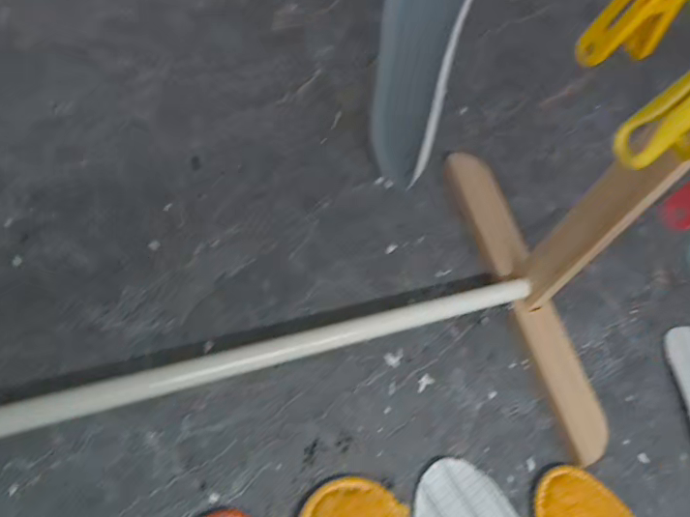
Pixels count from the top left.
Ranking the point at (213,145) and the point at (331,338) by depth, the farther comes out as the point at (213,145).
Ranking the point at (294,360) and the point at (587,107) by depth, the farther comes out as the point at (587,107).
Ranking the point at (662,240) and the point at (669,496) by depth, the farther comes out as the point at (662,240).
